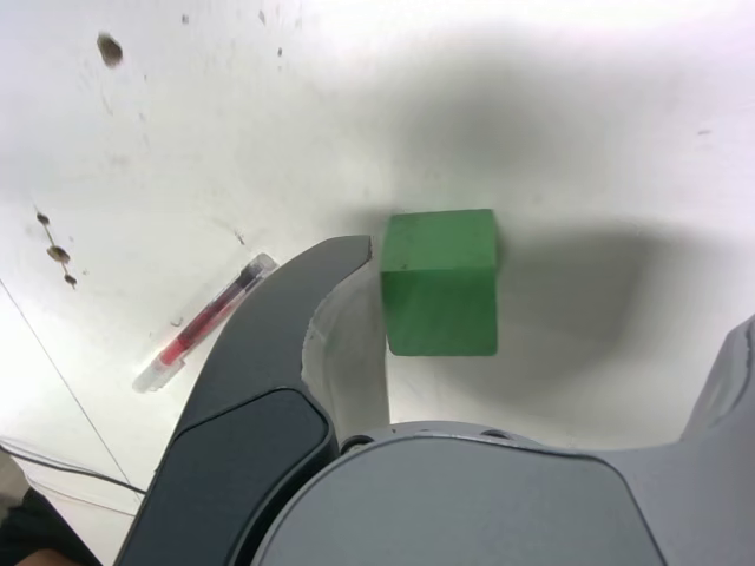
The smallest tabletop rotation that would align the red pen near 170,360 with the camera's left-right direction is 48°.
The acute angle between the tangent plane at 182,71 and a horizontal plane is 0°.
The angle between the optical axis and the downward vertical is 38°.
